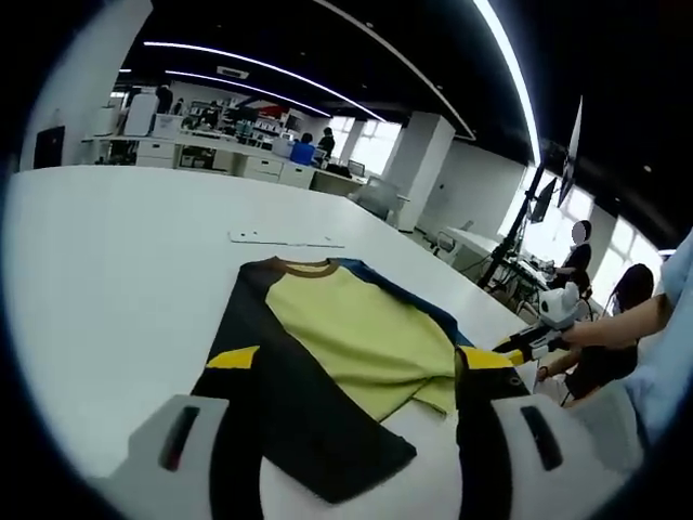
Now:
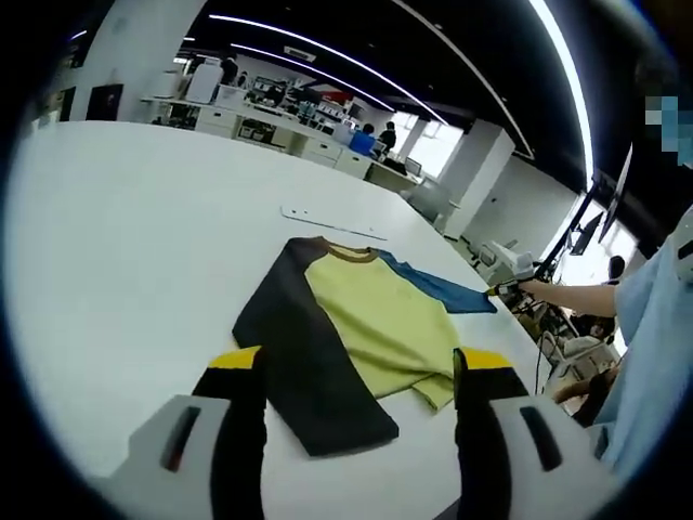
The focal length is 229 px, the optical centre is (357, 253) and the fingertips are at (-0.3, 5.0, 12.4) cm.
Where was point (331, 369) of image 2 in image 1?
[322, 404]
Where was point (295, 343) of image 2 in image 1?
[273, 384]
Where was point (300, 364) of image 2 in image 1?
[285, 406]
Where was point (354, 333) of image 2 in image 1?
[334, 356]
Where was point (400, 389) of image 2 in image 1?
[401, 404]
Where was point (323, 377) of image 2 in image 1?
[315, 415]
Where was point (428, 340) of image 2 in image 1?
[414, 345]
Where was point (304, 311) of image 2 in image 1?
[274, 343]
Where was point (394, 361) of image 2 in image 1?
[386, 376]
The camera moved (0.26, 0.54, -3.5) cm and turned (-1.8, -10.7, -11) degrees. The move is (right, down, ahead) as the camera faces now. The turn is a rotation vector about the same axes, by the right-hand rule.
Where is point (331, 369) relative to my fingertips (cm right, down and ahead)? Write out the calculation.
Match in image 1: (322, 404)
Lens distortion: too large to triangulate
Depth ≈ 22.7 cm
Right of the camera ≈ -2.9 cm
Down from the camera ≈ 12.8 cm
From the fingertips = (right, down, depth) - fingertips = (-2.9, 12.8, 22.7) - (-0.3, 5.0, 12.4) = (-2.6, 7.8, 10.3) cm
Is that point where the fingertips would close? no
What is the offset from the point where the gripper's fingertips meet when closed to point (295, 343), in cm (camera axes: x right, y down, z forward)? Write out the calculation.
Match in image 1: (273, 384)
Lens distortion: too large to triangulate
Depth ≈ 23.1 cm
Right of the camera ≈ -6.9 cm
Down from the camera ≈ 9.9 cm
From the fingertips = (right, down, depth) - fingertips = (-6.9, 9.9, 23.1) - (-0.3, 5.0, 12.4) = (-6.6, 4.9, 10.7) cm
Is that point where the fingertips would close? no
